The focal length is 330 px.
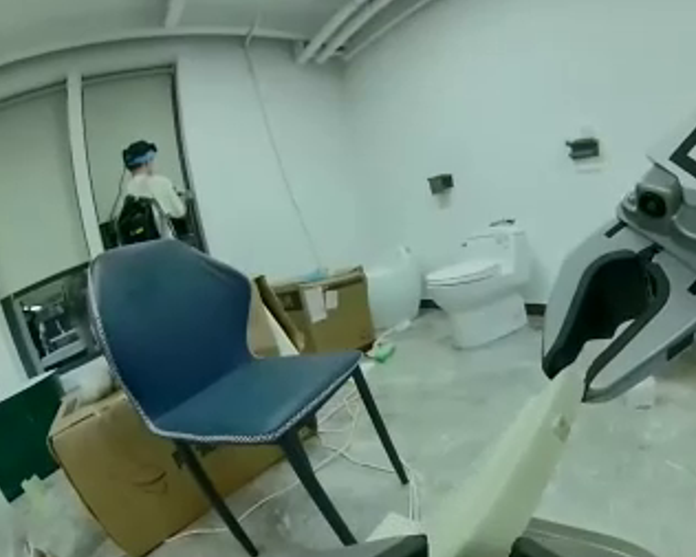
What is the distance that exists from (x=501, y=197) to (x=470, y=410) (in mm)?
1721

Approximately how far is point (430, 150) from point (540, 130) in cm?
98.5

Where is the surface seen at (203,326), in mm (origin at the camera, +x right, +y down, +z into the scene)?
(-392, 115, 940)

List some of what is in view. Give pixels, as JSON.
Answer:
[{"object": "lid", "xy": [505, 470]}]

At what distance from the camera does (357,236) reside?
359.2 centimetres

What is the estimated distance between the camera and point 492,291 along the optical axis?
1.83m

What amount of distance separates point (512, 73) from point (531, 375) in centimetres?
204.0

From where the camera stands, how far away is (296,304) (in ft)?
6.61

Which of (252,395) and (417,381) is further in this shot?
(417,381)

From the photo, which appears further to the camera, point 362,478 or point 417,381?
point 417,381

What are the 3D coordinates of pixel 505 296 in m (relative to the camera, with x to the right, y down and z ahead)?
(0.944, 0.074, 1.921)

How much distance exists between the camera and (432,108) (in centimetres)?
270.4

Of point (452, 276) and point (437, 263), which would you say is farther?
point (437, 263)

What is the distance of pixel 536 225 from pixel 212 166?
8.520 ft

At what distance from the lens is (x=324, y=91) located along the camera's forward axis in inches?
137.60

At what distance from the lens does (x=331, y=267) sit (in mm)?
3454

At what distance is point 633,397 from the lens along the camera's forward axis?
0.82 metres

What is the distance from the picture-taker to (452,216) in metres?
2.73
